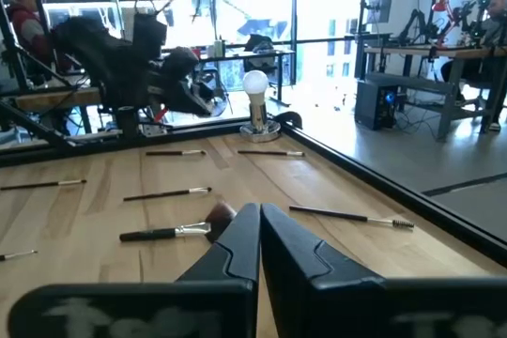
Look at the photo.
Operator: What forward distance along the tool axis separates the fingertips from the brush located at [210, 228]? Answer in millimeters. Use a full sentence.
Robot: The approach depth from the fingertips to the brush located at [210, 228] is about 251 mm.
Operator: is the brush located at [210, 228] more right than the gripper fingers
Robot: No.
